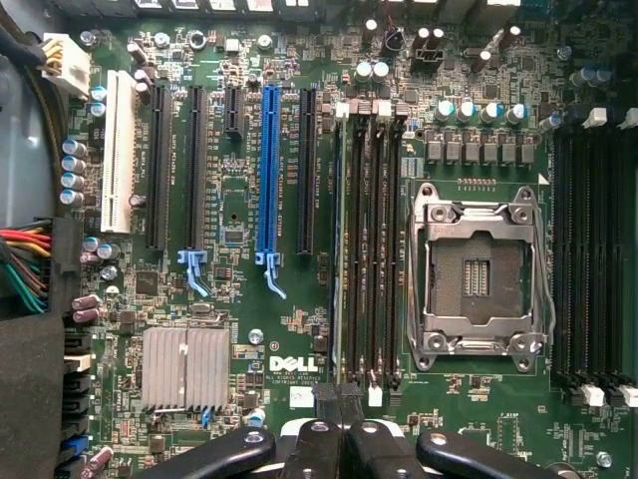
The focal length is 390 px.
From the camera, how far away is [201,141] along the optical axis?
0.21 m

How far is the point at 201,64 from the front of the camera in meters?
0.22

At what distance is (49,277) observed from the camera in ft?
0.64

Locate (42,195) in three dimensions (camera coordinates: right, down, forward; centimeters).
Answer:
(-15.0, -2.7, 21.1)

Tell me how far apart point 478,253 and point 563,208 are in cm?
5.5

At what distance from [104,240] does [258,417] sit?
0.425 ft

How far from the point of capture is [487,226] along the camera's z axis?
213 millimetres

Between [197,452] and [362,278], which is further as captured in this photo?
[362,278]

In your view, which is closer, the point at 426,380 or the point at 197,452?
the point at 197,452

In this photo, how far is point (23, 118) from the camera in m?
0.20

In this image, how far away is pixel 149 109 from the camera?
0.727 ft

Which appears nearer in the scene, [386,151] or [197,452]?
[197,452]

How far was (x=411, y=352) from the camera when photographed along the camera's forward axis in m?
0.22

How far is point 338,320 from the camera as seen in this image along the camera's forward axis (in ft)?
0.63

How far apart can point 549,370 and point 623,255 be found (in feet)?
0.25

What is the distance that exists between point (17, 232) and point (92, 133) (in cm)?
6.8

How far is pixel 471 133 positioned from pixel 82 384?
0.836 feet

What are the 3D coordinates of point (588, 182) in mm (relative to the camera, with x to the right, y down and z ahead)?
(153, -35, 220)

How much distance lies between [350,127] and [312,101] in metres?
0.03

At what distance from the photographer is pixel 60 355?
0.19 m

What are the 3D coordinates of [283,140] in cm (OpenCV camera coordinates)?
(-1.9, -5.9, 22.1)
